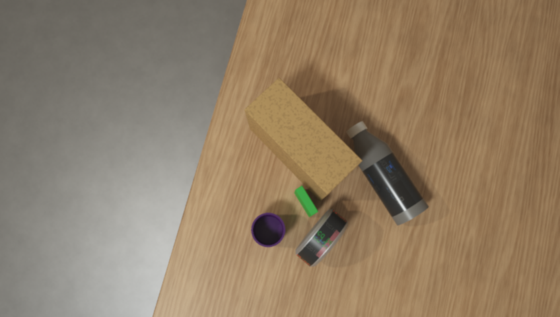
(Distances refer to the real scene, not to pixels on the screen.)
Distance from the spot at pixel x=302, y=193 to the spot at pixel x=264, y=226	9.1 cm
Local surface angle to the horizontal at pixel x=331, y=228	22 degrees
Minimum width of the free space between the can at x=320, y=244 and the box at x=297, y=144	1.8 cm
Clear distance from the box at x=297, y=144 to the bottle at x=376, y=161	1.3 cm
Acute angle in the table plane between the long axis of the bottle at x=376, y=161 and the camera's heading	31 degrees
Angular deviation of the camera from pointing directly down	9 degrees
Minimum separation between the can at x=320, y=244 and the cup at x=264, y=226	2.4 cm
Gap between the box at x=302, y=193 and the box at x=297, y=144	0.9 cm
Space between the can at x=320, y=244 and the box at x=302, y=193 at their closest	1.0 cm
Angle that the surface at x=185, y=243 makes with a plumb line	90 degrees
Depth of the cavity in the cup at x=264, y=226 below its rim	4.5 cm
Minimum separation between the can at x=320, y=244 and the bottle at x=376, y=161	6.3 cm
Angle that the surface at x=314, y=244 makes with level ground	21 degrees
